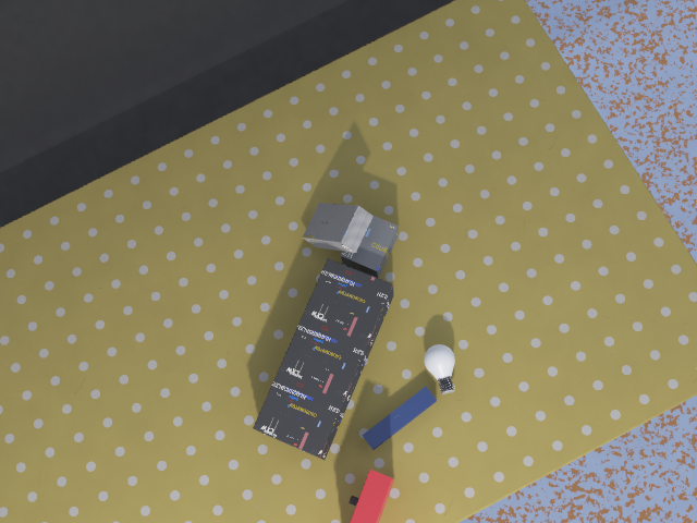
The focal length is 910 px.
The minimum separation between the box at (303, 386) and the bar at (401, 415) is 2.9cm.
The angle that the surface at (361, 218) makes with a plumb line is 45°.
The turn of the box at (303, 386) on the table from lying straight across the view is 67°.
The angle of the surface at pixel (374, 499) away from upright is 90°.
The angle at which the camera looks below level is 74°.
